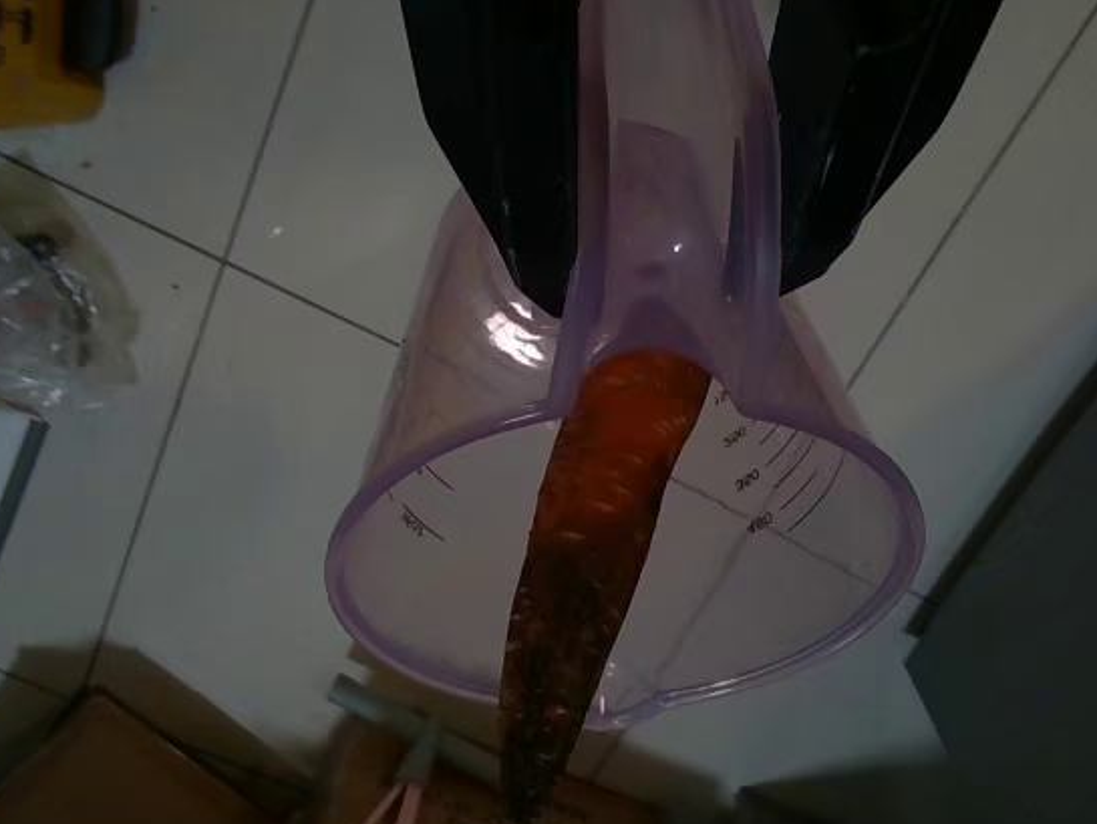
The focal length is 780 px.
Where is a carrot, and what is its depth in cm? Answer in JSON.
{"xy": [586, 561], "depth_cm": 9.6}
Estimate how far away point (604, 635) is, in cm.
10.4
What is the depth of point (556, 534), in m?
0.09
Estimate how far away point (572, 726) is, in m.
0.11
